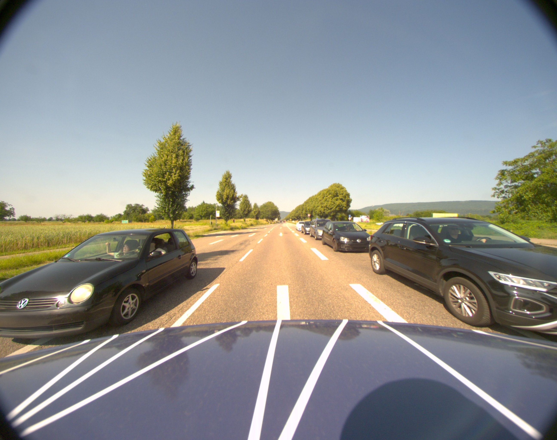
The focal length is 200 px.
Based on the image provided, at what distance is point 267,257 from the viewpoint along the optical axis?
8751mm

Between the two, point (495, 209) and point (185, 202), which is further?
point (495, 209)

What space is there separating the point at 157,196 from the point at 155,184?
106 centimetres

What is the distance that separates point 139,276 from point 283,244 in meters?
10.5

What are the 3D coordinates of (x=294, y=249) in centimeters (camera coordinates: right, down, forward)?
(85, 154, 1119)

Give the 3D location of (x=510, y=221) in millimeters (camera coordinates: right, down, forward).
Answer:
(25846, -101, 21936)

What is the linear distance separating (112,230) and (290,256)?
21637 millimetres

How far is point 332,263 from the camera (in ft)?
24.3

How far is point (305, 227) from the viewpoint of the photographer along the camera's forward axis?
20.7m

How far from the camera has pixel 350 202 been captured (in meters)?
79.0

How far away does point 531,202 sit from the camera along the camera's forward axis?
69.4 ft

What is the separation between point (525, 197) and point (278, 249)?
2773 cm

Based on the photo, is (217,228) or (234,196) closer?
(217,228)

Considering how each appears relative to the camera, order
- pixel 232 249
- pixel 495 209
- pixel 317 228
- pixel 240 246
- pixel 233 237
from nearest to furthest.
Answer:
pixel 232 249
pixel 240 246
pixel 317 228
pixel 233 237
pixel 495 209

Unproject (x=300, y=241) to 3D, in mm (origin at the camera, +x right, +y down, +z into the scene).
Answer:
(1548, 1481, 14803)

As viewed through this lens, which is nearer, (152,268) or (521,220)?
(152,268)

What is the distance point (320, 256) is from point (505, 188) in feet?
105

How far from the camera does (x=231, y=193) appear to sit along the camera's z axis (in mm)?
36849

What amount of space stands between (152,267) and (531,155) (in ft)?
116

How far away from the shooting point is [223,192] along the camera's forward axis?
38.3 metres

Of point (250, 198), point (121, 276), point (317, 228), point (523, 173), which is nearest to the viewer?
point (121, 276)

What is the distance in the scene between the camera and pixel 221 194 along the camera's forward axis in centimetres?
3764

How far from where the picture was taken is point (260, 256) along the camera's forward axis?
358 inches
